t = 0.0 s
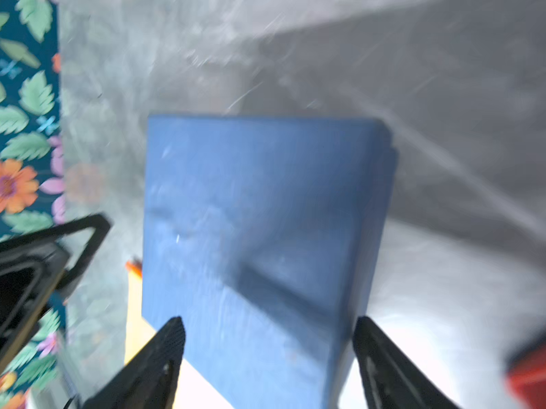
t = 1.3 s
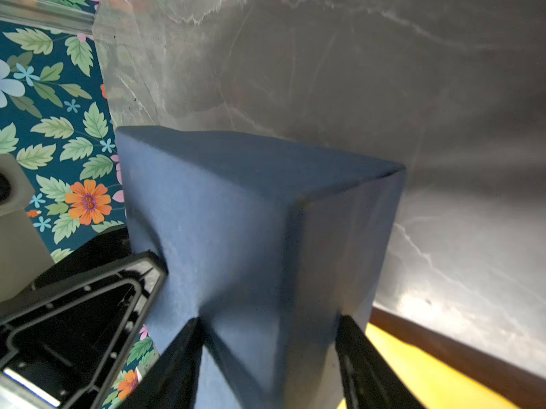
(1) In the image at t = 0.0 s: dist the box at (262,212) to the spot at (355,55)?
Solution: 113 mm
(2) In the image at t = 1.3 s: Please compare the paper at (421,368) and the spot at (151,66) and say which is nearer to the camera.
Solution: The paper at (421,368)
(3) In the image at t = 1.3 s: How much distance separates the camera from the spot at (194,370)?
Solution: 84 mm
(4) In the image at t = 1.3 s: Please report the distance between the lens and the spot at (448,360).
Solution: 138 mm
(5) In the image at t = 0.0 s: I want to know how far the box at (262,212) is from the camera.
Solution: 98 mm
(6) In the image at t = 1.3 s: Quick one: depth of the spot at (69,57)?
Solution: 505 mm
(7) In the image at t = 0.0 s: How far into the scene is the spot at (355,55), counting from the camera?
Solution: 140 mm
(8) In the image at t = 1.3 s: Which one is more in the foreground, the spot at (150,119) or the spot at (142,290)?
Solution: The spot at (142,290)
